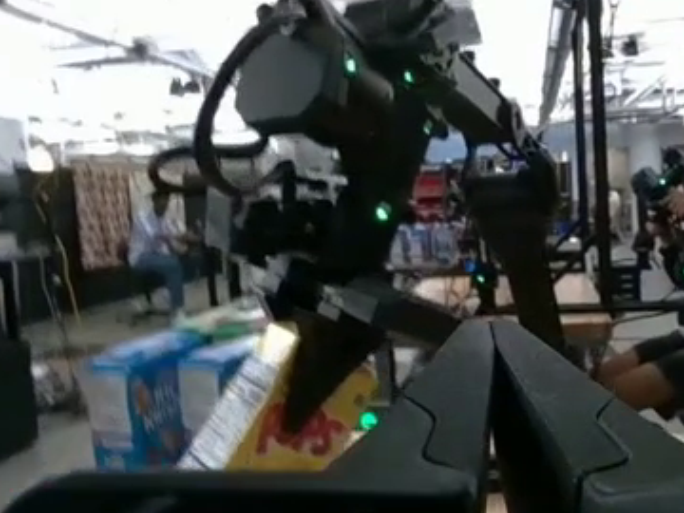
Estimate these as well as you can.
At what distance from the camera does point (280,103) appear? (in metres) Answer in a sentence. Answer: In this image, the depth of point (280,103) is roughly 0.31 m.
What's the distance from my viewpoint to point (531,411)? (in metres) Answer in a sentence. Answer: Measured from the camera, point (531,411) is 0.07 m away.
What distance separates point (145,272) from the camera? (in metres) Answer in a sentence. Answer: The depth of point (145,272) is 5.20 m.
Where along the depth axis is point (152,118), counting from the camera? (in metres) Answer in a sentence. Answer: From where the picture was taken, point (152,118) is about 5.72 m away.
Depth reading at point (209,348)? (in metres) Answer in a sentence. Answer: Seen from the camera, point (209,348) lies at a depth of 0.45 m.
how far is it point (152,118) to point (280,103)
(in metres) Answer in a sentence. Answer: The distance from point (152,118) to point (280,103) is 5.76 m.
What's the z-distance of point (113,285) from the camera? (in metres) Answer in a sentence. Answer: The image puts point (113,285) at a depth of 5.09 m.
